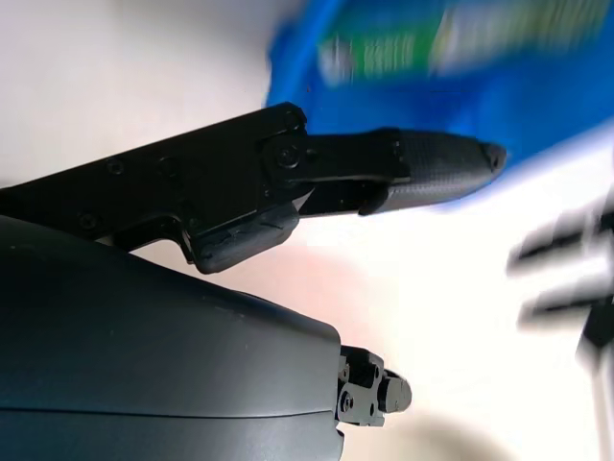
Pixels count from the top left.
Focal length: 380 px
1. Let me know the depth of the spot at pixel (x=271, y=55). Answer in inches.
That's 10.4 in.
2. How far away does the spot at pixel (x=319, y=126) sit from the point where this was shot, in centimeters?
I'd estimate 28.4 cm.
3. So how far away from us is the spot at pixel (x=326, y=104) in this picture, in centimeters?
28.0 cm from the camera.
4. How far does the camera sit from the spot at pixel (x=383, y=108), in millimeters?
It's 289 mm away.
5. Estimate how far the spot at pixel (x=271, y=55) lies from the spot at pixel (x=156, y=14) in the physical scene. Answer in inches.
3.1 in or so.
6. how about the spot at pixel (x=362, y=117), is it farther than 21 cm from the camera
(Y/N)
Y.
